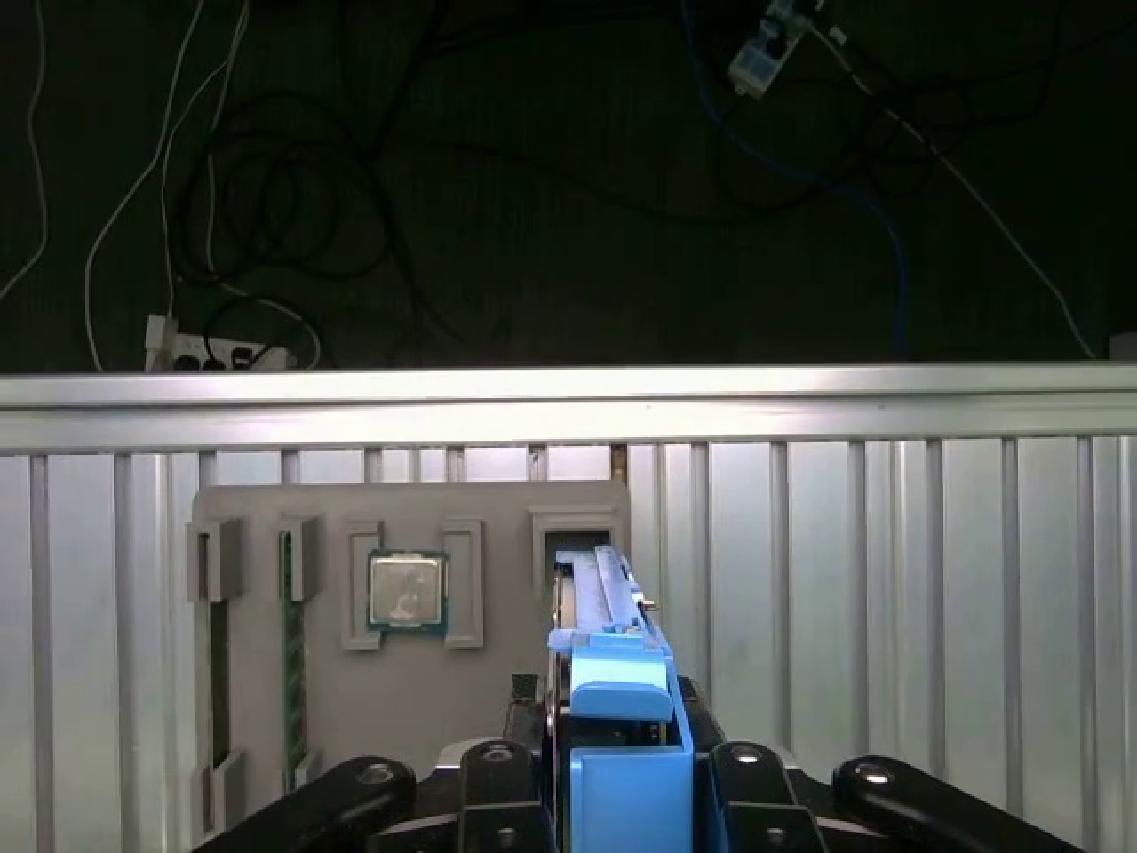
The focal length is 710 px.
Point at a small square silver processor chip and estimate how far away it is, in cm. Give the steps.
Position in the image: (404, 581)
Edges: (368, 591), (443, 591)
Size in pixels = 443 - 368 = 75 px
True size: about 3.4 cm
Depth = focal length * true size / size in pixels = 710 * 3.4 / 75 = 32.2 cm
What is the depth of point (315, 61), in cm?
117.0
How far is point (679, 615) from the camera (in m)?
0.35
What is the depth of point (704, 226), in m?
1.20
